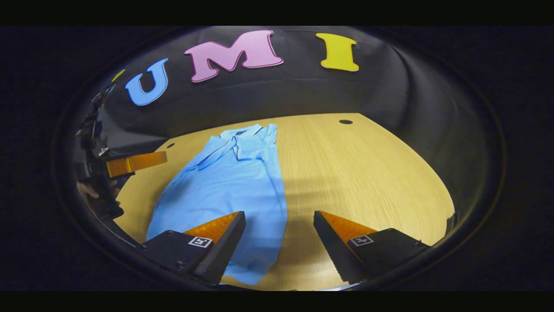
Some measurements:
Could you figure out which of point (255, 253) and the shirt near (229, 190) is farther away?
shirt near (229, 190)
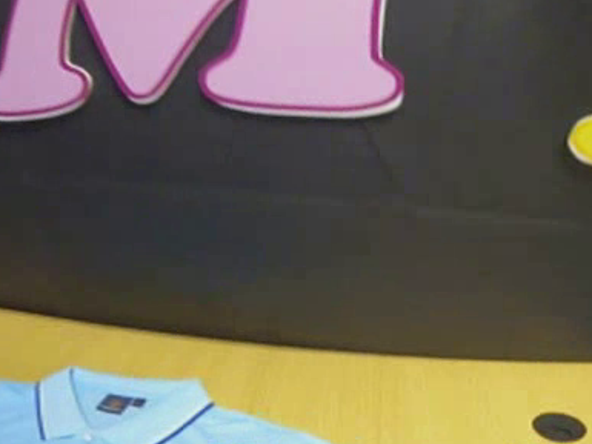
Could you figure out which of the counter near (411, 394) and point (125, 105) is farther away?
counter near (411, 394)
